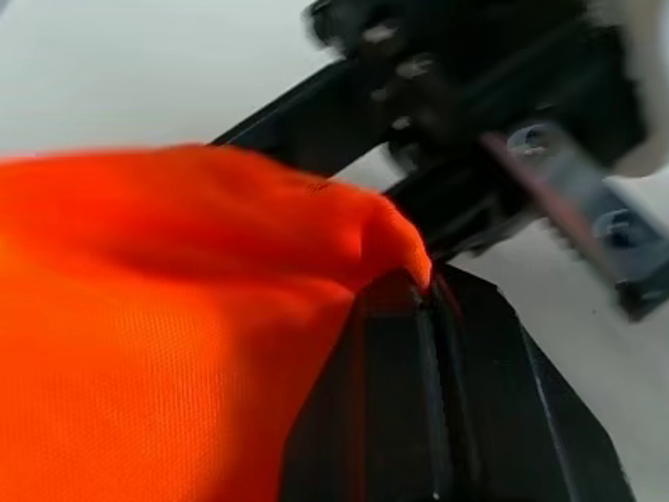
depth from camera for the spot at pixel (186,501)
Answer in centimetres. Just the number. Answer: 8.4
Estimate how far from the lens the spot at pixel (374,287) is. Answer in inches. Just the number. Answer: 3.2
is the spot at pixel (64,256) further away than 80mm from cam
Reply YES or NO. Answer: YES
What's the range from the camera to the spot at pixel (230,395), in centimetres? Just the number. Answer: 9.3
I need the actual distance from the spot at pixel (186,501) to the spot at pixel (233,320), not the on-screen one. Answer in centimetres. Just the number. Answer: 2.6
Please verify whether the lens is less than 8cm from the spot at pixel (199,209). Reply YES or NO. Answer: NO
